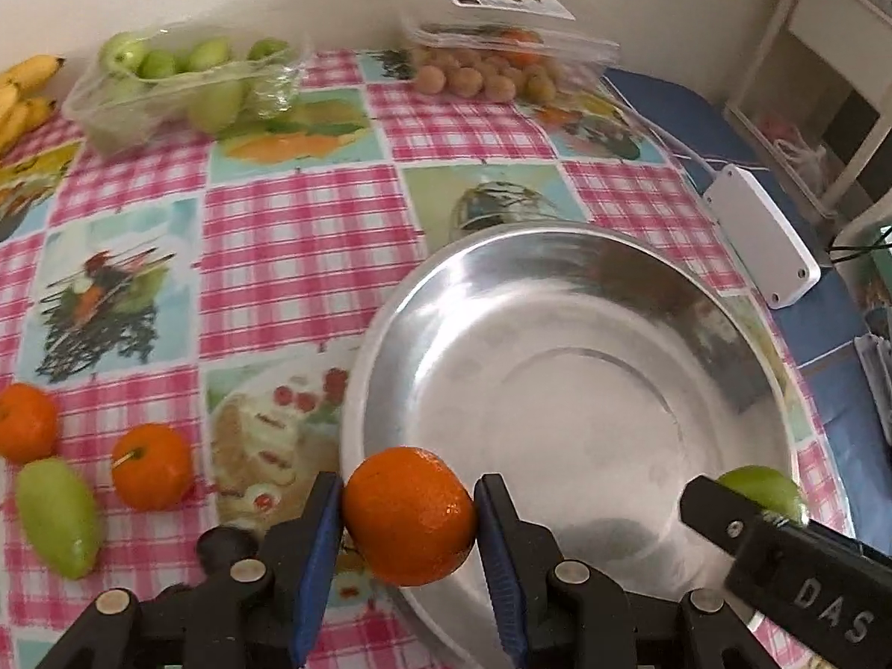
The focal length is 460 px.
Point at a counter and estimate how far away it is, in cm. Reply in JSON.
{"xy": [306, 219], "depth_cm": 24.8}
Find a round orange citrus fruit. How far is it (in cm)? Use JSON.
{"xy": [409, 516], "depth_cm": 9.7}
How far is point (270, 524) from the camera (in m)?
0.17
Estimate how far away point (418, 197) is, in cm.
26.3
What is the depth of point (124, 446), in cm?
15.6
